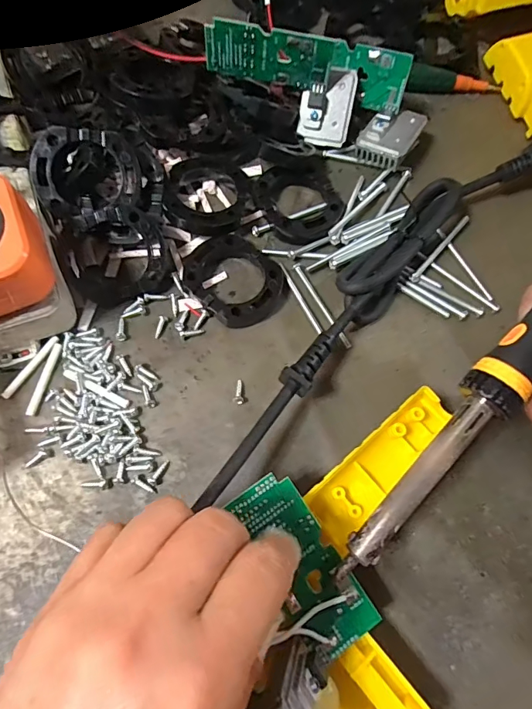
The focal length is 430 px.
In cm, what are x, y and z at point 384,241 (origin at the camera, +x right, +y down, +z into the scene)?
(7.3, -7.0, 26.5)

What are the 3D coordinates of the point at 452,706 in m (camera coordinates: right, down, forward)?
(0.086, 0.161, 0.197)

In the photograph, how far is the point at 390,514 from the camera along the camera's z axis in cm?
18.2

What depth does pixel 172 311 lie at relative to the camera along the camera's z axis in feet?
0.842

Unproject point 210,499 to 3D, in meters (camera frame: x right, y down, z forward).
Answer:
(-0.024, 0.064, 0.189)

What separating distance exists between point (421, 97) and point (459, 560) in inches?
12.25

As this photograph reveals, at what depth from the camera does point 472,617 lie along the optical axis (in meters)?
0.211

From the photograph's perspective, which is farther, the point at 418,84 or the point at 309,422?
the point at 418,84

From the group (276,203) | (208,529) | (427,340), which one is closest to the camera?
(208,529)

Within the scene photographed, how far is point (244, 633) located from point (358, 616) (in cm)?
8.6

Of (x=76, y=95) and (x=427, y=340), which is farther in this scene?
(x=76, y=95)

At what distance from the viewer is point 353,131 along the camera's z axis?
30.7cm

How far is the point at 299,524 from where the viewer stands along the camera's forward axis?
0.190 meters

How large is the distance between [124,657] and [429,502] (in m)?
0.170

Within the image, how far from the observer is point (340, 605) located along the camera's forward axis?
0.609 feet

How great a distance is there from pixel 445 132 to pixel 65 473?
341mm

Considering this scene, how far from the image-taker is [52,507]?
220 mm

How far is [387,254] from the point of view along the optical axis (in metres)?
0.257

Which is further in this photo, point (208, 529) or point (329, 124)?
point (329, 124)

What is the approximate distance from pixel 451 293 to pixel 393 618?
0.184m

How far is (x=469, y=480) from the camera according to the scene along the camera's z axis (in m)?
0.231

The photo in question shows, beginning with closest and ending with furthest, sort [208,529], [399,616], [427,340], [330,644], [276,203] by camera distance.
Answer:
[208,529] → [330,644] → [399,616] → [427,340] → [276,203]
